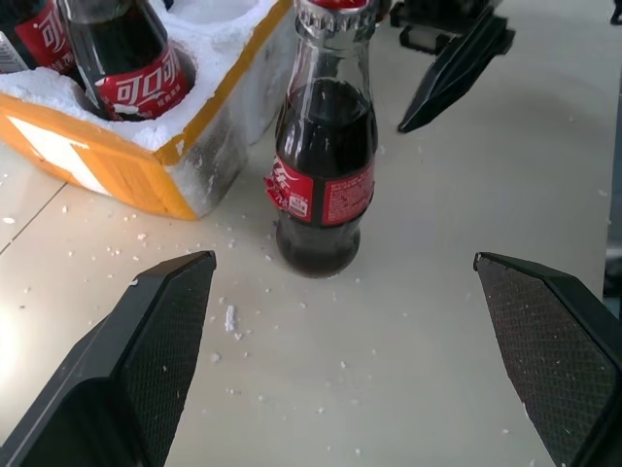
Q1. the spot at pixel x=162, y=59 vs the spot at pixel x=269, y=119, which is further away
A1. the spot at pixel x=269, y=119

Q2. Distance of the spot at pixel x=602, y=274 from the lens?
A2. 26.9 centimetres

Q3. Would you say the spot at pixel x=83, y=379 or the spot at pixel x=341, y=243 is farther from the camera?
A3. the spot at pixel x=341, y=243

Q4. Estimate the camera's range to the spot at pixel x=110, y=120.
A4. 21.0 centimetres

